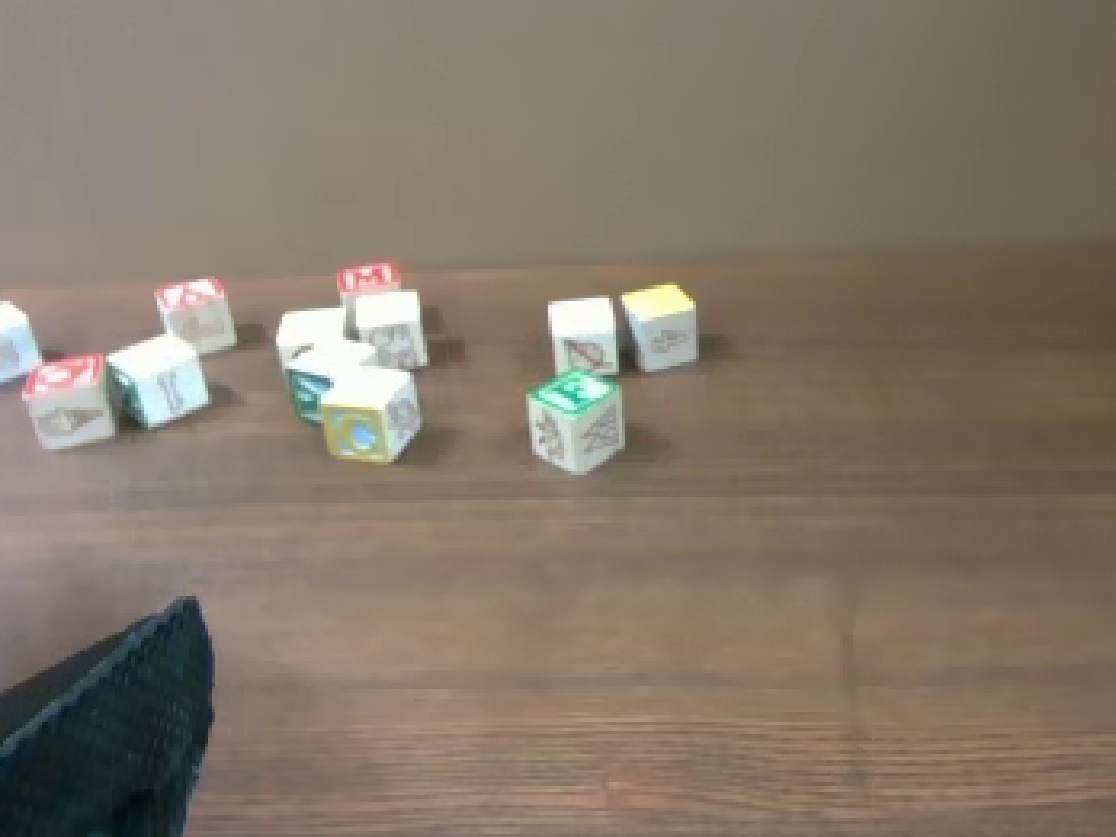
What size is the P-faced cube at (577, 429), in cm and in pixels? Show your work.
Actual span ≈ 4.3 cm
Endpoints: (577, 370), (577, 473)
Apparent span = 473 - 370 = 103 px
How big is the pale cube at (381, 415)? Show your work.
Actual span ≈ 4.2 cm
Endpoints: (322, 415), (421, 415)
Apparent span = 421 - 322 = 99 px
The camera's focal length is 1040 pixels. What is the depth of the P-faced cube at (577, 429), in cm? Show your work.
Depth = focal length * actual span / apparent span = 1040 * 4.3 / 103 = 43.4 cm
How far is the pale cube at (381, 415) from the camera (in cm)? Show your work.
Depth = focal length * actual span / apparent span = 1040 * 4.2 / 99 = 44.1 cm
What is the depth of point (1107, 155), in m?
0.623
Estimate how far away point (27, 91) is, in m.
0.584
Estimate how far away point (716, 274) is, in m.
0.619
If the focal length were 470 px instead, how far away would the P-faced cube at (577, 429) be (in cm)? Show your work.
Depth = focal length * actual span / apparent span = 470 * 4.3 / 103 = 19.6 cm
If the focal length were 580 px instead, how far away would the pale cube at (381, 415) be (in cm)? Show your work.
Depth = focal length * actual span / apparent span = 580 * 4.2 / 99 = 24.6 cm
